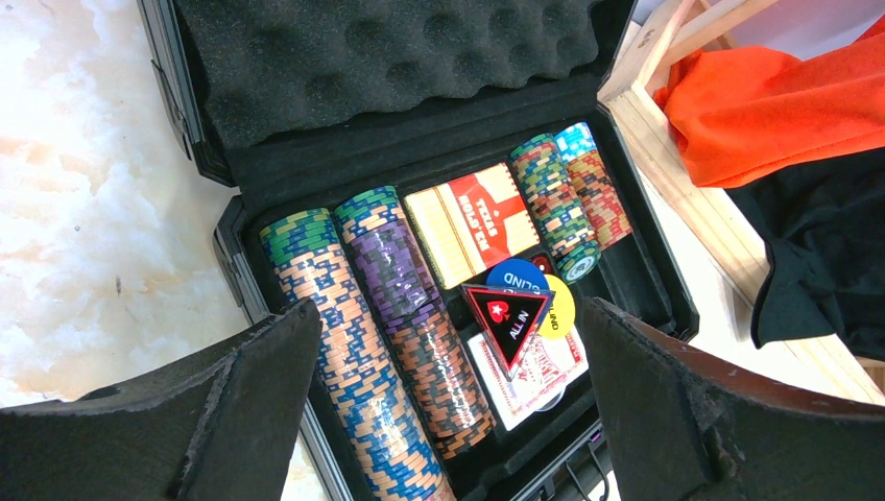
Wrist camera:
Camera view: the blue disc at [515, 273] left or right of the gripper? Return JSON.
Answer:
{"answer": "right"}
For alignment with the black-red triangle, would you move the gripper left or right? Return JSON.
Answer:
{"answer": "right"}
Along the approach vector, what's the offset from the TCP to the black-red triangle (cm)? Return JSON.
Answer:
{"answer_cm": 7.0}
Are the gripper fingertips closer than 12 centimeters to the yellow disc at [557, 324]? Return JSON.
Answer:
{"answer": false}
